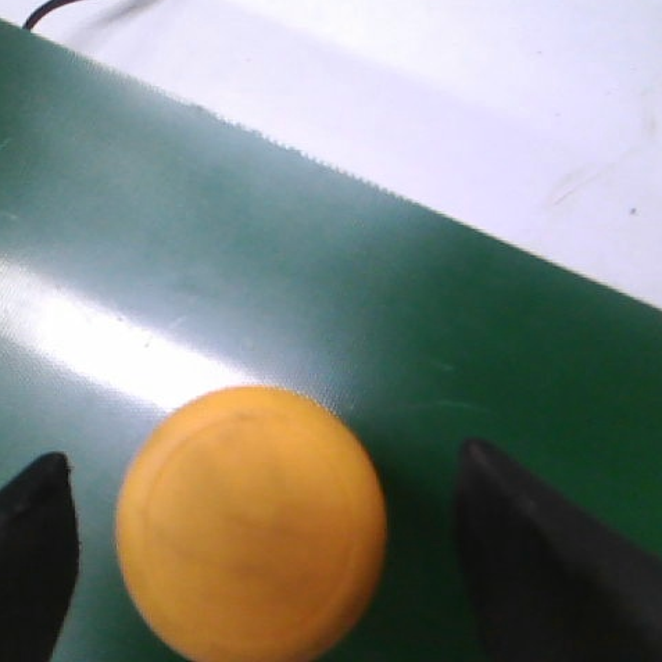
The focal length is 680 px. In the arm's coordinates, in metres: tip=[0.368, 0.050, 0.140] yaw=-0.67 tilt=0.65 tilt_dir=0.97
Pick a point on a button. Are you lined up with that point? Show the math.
Button: at (251, 519)
Going straight down, the gripper lands at: (272, 499)
Gap right in the image: about -0.003 m
Gap up in the image: about -0.003 m
Image right, in the arm's axes = (cos(yaw), sin(yaw)) = (cos(-0.67), sin(-0.67)) = (0.784, -0.621)
Image up, in the arm's axes = (-sin(yaw), cos(yaw)) = (0.621, 0.784)
Move = gap right * image right + gap up * image up = -0.003 * (0.784, -0.621) + (-0.003) * (0.621, 0.784) = (-0.004, 0.000) m
Target = tip + move = (0.368, 0.050) + (-0.004, 0.000) = (0.364, 0.050) m
Length of the move = sqrt((-0.004)^2 + 0.000^2) = 0.004 m
Lined up (within 0.02 m)? 0.004 < 0.02, so yes
